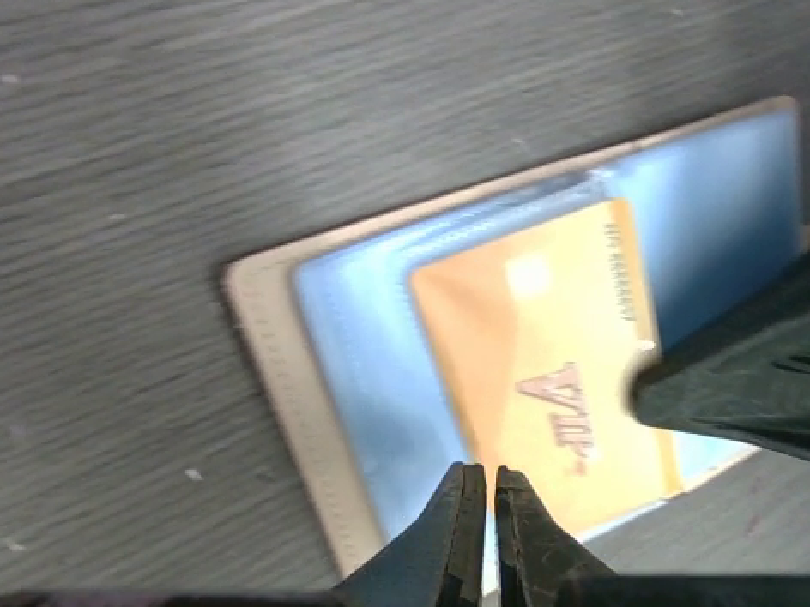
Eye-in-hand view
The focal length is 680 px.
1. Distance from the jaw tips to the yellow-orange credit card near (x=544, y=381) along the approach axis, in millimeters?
26 millimeters
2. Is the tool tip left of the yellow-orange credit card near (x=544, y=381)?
yep
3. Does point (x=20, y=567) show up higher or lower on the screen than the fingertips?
lower
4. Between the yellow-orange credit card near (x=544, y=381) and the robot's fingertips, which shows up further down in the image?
the robot's fingertips
